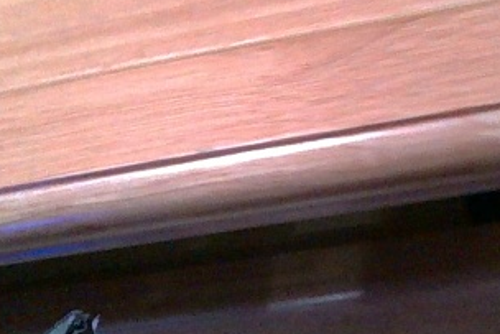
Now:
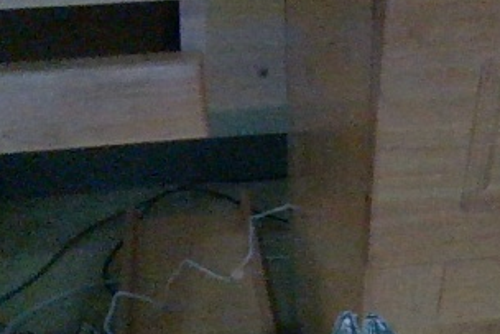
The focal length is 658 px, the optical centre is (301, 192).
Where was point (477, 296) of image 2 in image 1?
out of view
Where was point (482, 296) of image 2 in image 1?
out of view
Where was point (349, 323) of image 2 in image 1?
on the gripper
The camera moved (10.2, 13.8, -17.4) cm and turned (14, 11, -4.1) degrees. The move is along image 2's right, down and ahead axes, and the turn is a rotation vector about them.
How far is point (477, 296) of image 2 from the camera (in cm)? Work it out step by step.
Match in image 1: out of view, so can't triangulate
Depth by eye ≈ 49.1 cm
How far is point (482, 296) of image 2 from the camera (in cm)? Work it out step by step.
Match in image 1: out of view, so can't triangulate
Depth by eye ≈ 49.2 cm
